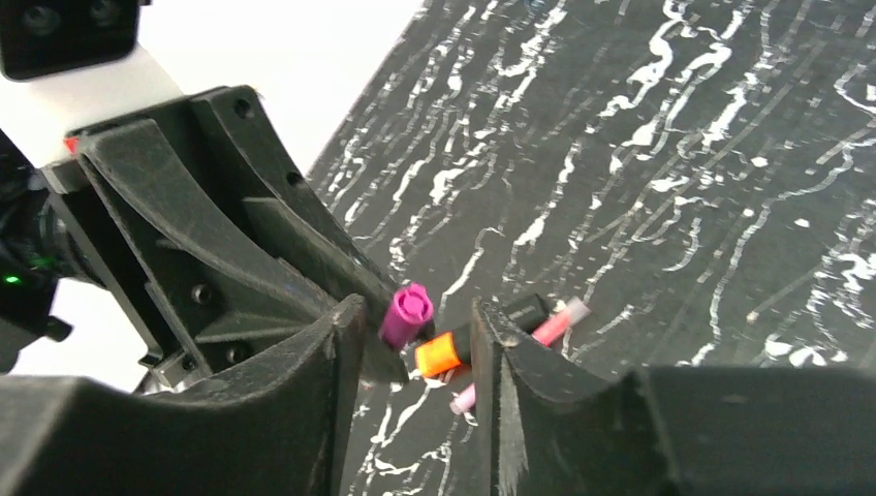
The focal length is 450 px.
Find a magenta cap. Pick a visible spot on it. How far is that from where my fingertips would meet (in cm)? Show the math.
Where the fingertips would meet: pixel (415, 305), depth ≈ 14.9 cm
Magenta cap: pixel (409, 314), depth ≈ 14.2 cm
Ahead = object depth − fingertip depth = 14.2 − 14.9 = -0.7 cm
Right of the fingertips ≈ -0.1 cm
Down from the fingertips ≈ 0.2 cm
Straight-line distance = √(ahead² + right² + down²) = √((-0.7)² + (-0.1)² + 0.2²) = 0.7 cm
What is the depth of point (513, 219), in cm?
37.3
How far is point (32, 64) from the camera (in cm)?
13.1
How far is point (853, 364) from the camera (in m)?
0.212
